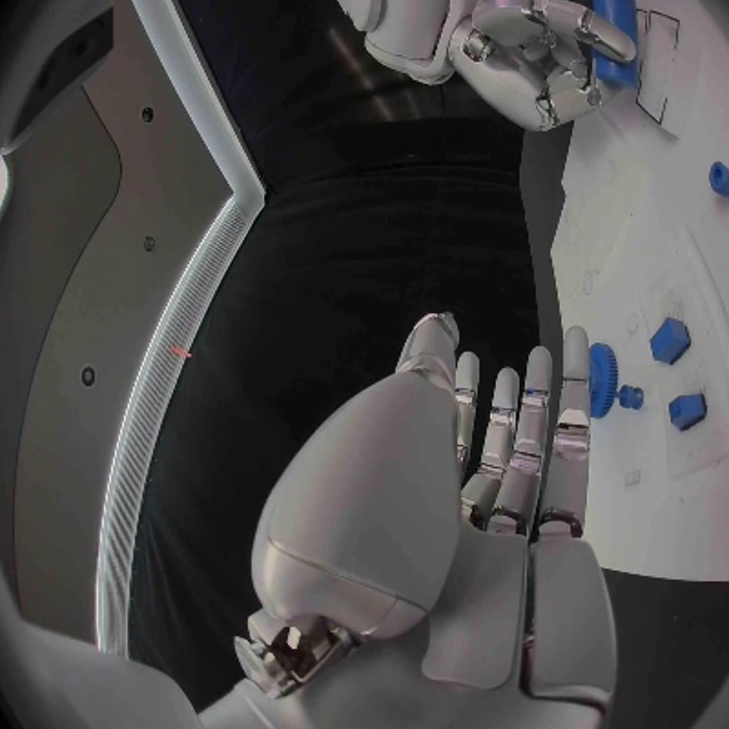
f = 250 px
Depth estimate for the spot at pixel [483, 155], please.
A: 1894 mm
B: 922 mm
B
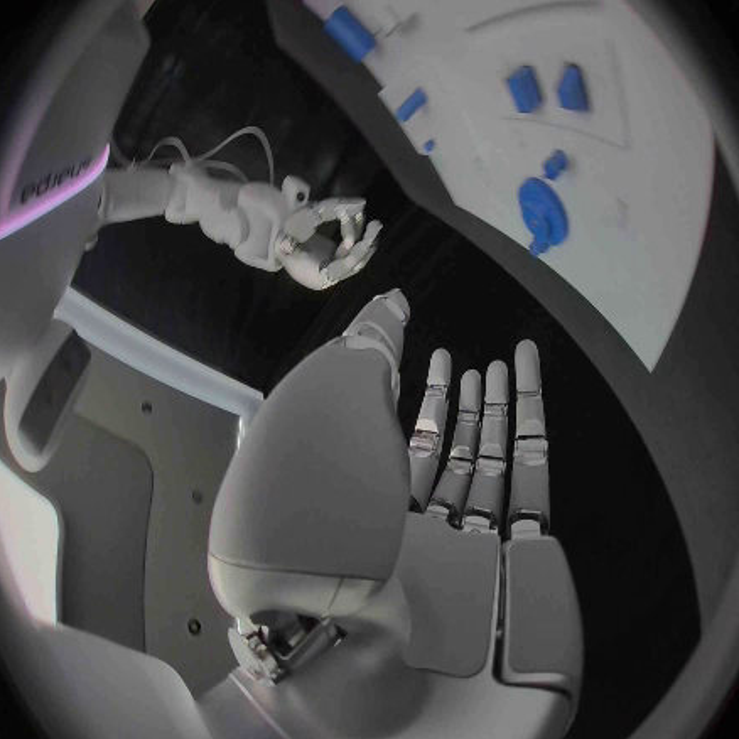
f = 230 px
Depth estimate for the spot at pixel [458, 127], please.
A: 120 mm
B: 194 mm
B
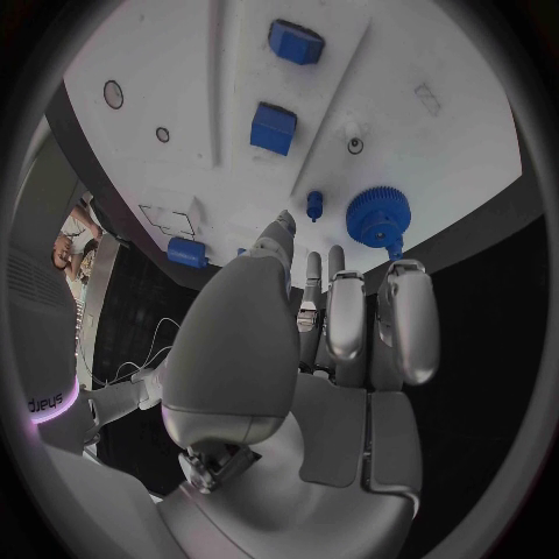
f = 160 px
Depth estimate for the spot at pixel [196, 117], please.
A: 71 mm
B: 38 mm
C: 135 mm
A
